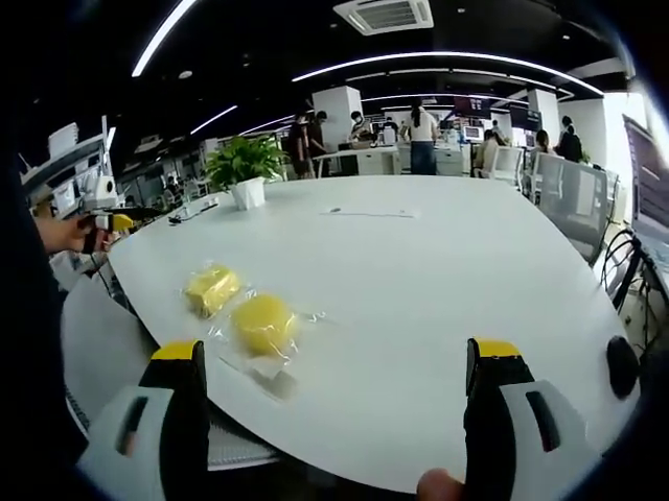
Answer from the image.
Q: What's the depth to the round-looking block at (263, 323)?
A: 9.5 inches
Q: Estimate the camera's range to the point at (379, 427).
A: 5.6 inches
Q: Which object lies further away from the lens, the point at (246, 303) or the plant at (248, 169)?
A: the plant at (248, 169)
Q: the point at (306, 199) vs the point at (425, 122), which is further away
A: the point at (425, 122)
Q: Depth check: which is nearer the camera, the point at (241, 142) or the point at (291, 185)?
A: the point at (241, 142)
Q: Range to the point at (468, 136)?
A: 94.3 inches
